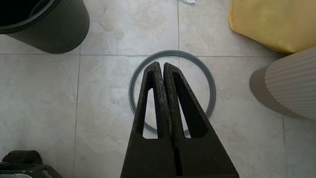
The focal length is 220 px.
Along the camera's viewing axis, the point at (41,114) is 64.1 centimeters out.
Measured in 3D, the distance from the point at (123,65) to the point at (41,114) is 28.5 centimeters.
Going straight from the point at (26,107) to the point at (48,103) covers 6.8 centimeters.
